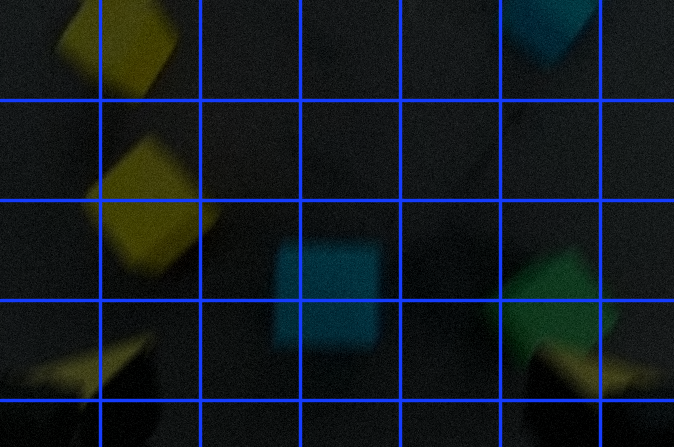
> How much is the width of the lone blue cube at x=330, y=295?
3.1 cm.
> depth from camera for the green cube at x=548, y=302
14.3 cm.
